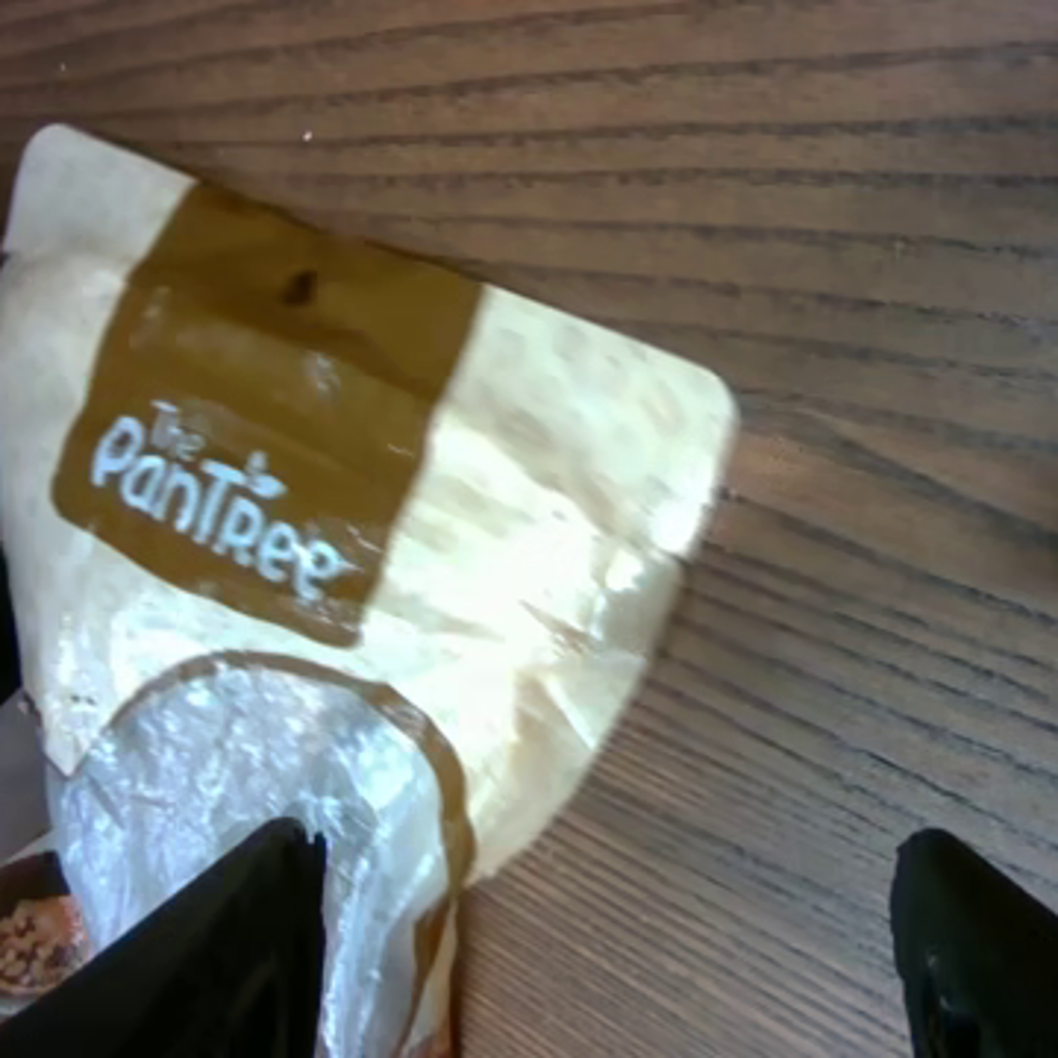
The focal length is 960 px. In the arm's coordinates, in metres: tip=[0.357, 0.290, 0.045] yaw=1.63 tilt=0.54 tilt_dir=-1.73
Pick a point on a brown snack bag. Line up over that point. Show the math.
Brown snack bag: pixel (362, 471)
Spot straight below the gripper: (823, 670)
Error right in the picture ≈ -0.073 m
Error up in the picture ≈ 0.023 m
Picture right, in the arm's axes = (cos(yaw), sin(yaw)) = (cos(1.63), sin(1.63)) = (-0.059, 0.998)
Picture up, in the arm's axes = (-sin(yaw), cos(yaw)) = (-0.998, -0.059)
Move = error right · picture right + error up · picture up = -0.073 · (-0.059, 0.998) + 0.023 · (-0.998, -0.059) = (-0.019, -0.074) m
Target = tip + move = (0.357, 0.290) + (-0.019, -0.074) = (0.338, 0.216) m
Distance to move = √((-0.019)² + (-0.074)²) = 0.076 m
Lined up to begin with (within 0.02 m)? 0.076 ≥ 0.02, so no
